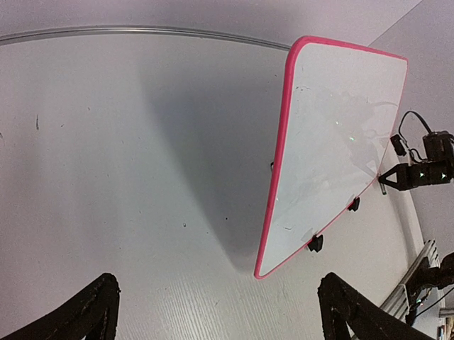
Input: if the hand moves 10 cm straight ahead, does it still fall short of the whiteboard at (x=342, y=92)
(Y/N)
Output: Y
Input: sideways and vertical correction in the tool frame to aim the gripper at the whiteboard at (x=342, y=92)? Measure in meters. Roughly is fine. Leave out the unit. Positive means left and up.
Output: (-0.13, 0.06)
